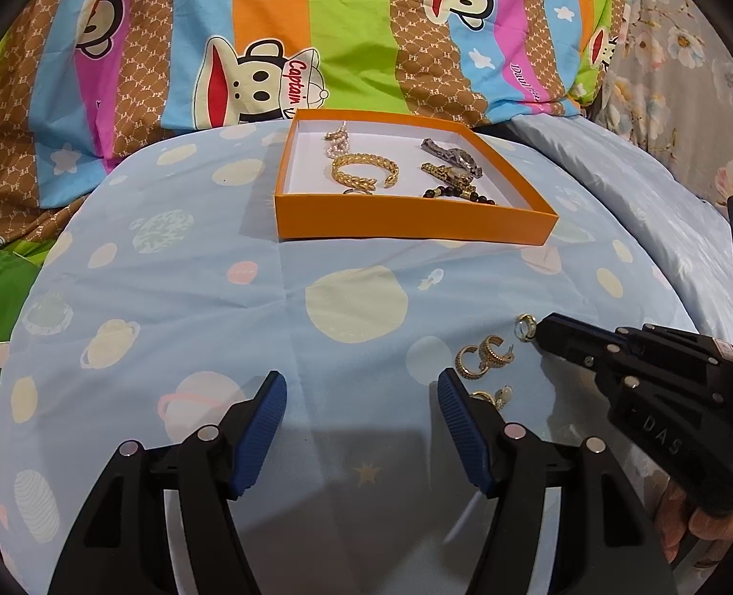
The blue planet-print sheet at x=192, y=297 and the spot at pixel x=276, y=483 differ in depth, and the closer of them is the spot at pixel x=276, y=483.
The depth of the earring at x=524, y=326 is 15.8 cm.
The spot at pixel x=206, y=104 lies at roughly 33.4 cm from the camera.
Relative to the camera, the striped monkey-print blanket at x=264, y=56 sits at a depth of 32.9 cm.
